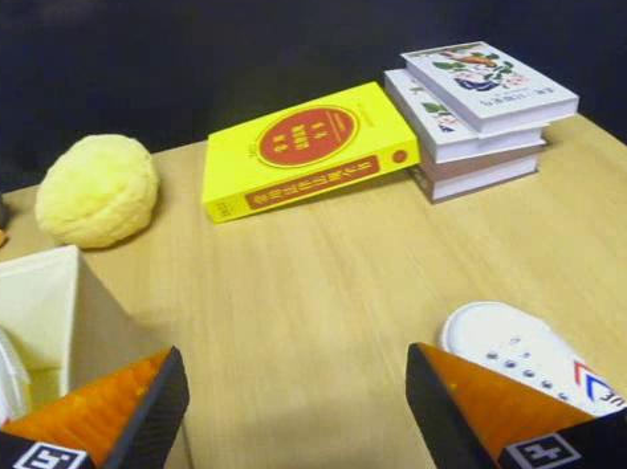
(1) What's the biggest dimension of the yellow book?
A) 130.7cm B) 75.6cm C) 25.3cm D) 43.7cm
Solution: C)
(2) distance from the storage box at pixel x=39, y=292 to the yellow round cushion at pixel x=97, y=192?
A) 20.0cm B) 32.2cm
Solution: A)
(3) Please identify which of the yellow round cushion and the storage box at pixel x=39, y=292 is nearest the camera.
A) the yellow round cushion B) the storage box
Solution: B)
